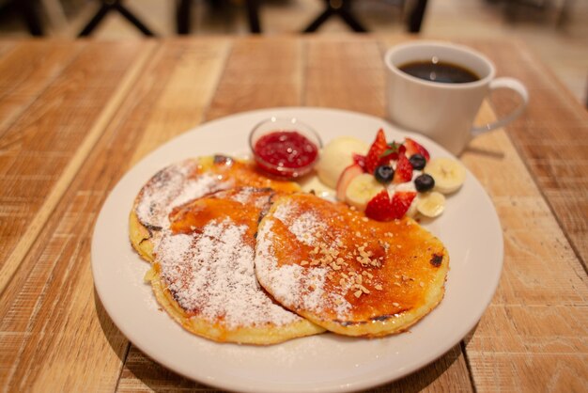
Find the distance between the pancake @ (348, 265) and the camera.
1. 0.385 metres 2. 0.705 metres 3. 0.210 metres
1.
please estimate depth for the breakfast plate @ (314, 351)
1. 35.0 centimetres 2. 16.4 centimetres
1.
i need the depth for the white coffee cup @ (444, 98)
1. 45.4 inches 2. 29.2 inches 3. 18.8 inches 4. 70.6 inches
3.
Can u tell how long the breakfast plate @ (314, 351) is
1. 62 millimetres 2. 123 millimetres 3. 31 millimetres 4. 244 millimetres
4.
